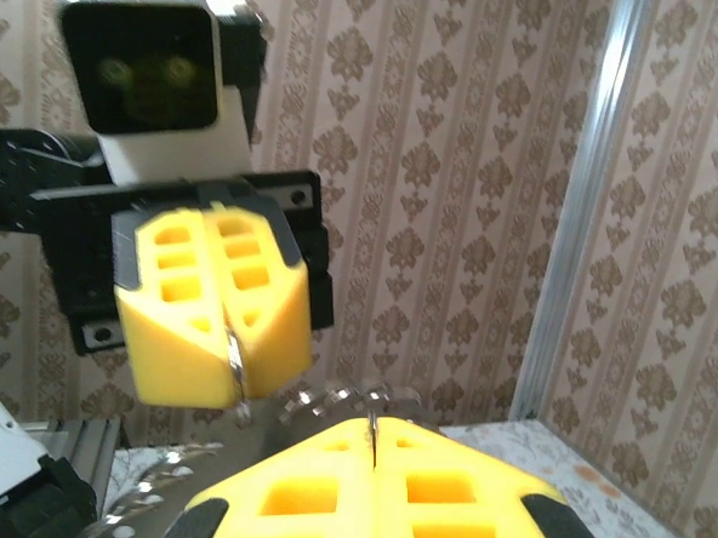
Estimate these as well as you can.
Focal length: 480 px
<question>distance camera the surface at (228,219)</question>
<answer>154 mm</answer>
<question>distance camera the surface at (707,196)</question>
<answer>653 mm</answer>
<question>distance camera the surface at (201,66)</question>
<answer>151 mm</answer>
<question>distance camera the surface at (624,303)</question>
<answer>771 mm</answer>
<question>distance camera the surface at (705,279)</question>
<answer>652 mm</answer>
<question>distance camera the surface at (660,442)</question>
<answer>701 mm</answer>
